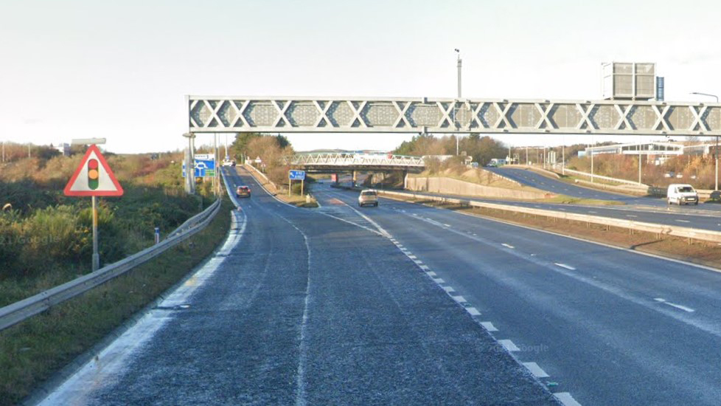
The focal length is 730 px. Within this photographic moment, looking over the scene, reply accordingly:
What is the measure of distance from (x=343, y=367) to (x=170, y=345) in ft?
8.64

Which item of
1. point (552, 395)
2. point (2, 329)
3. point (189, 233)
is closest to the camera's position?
point (552, 395)

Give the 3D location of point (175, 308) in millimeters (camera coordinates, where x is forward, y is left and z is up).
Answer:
(12648, 3201, -1821)

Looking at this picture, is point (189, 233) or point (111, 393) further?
point (189, 233)

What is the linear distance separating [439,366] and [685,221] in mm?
33210

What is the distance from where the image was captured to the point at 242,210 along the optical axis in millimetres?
64500

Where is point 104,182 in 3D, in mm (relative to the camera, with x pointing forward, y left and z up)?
(13461, 4726, 374)

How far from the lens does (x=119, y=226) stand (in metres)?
21.0

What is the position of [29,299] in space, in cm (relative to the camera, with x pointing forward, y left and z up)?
(921, 417, -121)

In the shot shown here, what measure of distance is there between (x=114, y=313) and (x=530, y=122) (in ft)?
133

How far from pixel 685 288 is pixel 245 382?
32.9 ft

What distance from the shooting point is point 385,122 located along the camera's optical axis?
46.8m

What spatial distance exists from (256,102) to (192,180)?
7.39 m

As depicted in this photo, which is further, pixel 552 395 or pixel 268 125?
pixel 268 125

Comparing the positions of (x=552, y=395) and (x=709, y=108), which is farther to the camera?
(x=709, y=108)

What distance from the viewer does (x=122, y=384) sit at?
24.3 feet

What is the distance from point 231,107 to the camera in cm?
4559

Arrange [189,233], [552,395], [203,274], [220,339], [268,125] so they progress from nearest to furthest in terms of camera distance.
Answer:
[552,395], [220,339], [203,274], [189,233], [268,125]

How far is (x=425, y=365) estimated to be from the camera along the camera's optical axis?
812cm

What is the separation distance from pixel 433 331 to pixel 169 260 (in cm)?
1105

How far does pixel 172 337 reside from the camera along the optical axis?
9930 mm

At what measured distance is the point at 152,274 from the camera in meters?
16.1

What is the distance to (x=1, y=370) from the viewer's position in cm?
733
